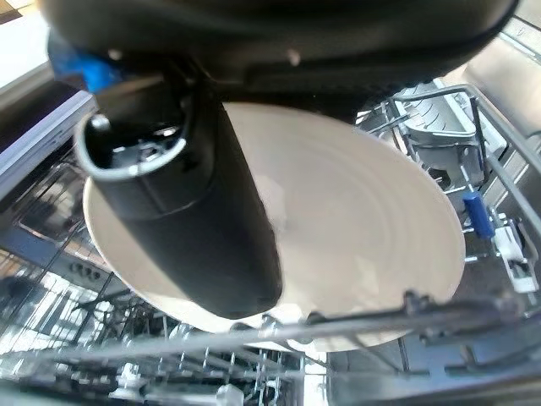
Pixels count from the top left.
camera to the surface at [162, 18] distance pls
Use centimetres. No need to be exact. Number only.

4

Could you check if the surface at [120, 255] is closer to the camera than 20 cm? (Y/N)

Y.

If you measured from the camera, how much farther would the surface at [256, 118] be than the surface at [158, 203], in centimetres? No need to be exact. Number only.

2

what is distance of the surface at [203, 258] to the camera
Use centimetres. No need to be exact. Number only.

7

